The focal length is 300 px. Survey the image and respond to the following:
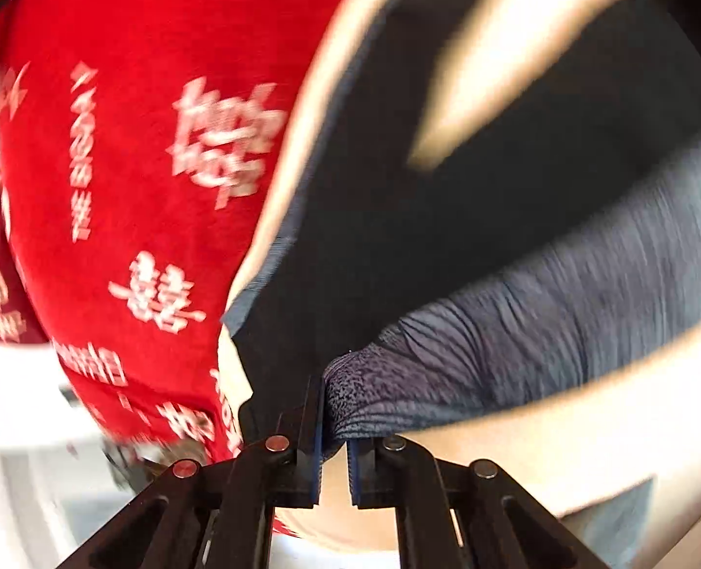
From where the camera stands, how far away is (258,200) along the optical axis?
0.368 m

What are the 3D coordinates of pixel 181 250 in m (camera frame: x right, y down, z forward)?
(-0.251, -0.055, 0.397)

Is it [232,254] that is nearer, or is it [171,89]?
[171,89]

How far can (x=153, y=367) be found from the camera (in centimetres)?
58.8

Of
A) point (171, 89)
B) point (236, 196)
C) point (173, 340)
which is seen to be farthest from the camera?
point (173, 340)

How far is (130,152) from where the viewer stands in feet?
0.911

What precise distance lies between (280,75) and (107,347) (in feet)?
2.150

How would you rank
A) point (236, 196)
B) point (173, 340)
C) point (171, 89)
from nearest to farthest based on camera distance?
point (171, 89) < point (236, 196) < point (173, 340)

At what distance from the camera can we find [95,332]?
476mm

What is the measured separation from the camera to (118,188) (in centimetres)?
30.6

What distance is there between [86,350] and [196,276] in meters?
0.423

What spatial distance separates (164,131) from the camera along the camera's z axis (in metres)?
0.275

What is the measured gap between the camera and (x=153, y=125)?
265mm

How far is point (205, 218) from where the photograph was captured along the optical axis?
1.211 feet

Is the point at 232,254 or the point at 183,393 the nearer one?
the point at 232,254

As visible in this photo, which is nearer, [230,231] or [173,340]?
[230,231]

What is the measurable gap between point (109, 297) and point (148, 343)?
14.8cm

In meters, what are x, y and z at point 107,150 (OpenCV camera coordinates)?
(-0.307, -0.182, 0.264)

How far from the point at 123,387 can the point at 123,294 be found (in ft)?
1.285

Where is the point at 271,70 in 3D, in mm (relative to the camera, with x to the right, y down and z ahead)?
(-79, -231, 255)

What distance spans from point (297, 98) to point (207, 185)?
0.508ft

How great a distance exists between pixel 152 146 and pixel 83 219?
0.183 meters

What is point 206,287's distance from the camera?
455 mm
